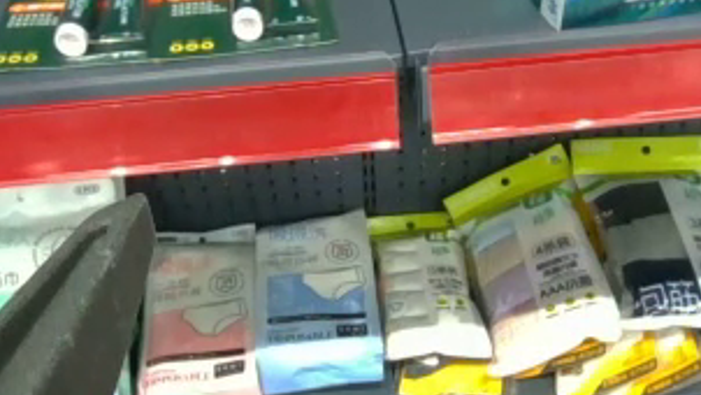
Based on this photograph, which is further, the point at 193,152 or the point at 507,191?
the point at 507,191

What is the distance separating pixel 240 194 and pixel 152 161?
0.41 m

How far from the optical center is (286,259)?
77.2 centimetres

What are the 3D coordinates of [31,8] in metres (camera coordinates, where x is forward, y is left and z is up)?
(0.441, 0.177, 0.104)

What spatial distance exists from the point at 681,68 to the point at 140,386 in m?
0.53

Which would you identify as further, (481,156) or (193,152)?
(481,156)

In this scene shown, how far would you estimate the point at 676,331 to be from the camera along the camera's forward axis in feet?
2.13

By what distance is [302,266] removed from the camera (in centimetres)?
76.6

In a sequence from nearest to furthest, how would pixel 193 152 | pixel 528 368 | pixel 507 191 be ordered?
pixel 193 152 < pixel 528 368 < pixel 507 191

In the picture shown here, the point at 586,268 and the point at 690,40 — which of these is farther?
the point at 586,268

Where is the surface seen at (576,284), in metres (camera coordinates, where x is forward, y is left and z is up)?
(0.685, -0.203, -0.079)

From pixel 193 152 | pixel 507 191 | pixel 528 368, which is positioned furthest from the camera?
pixel 507 191

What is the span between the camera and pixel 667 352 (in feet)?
2.13

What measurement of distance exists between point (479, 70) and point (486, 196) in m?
0.43

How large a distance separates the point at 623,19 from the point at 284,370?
44.5 cm

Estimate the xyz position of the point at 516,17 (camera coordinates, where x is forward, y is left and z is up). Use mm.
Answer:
(403, -86, 93)

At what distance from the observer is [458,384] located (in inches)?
27.65

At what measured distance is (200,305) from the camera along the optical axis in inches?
29.51

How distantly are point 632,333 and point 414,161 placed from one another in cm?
27.8

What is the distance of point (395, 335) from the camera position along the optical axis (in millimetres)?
707

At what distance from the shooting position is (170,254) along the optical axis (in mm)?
792

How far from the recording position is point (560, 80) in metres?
0.39

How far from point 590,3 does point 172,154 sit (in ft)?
0.73
